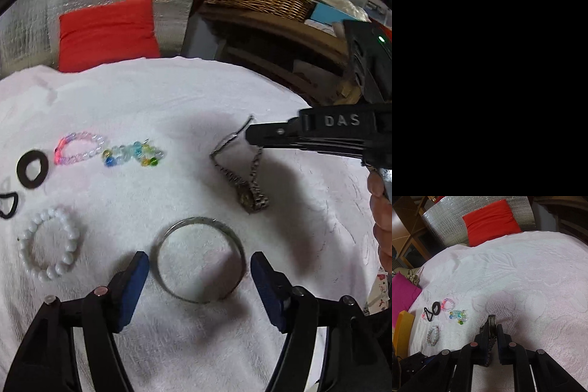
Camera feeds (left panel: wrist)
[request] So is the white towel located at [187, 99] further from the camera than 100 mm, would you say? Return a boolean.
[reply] True
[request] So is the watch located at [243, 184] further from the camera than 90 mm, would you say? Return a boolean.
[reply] True
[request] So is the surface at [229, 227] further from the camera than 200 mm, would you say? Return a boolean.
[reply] False
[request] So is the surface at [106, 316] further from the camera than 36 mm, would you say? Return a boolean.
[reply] True
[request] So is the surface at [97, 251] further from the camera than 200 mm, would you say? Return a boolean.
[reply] False
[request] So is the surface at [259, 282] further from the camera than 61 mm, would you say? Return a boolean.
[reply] True
